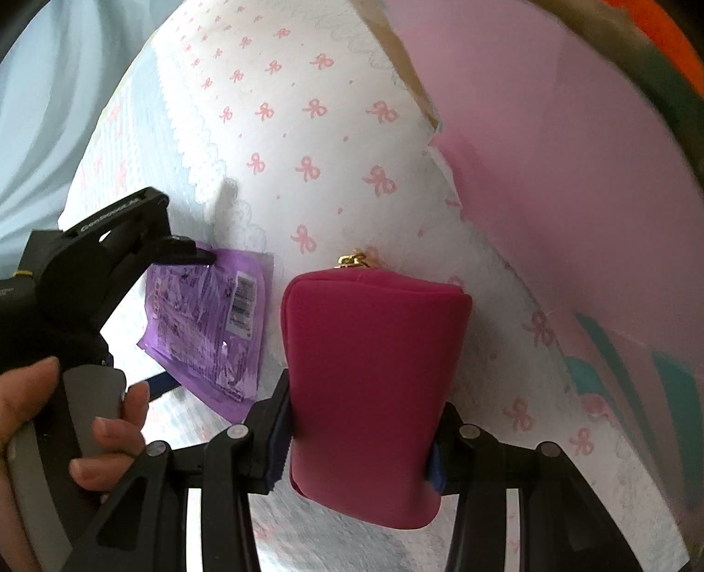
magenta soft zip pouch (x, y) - (373, 387)
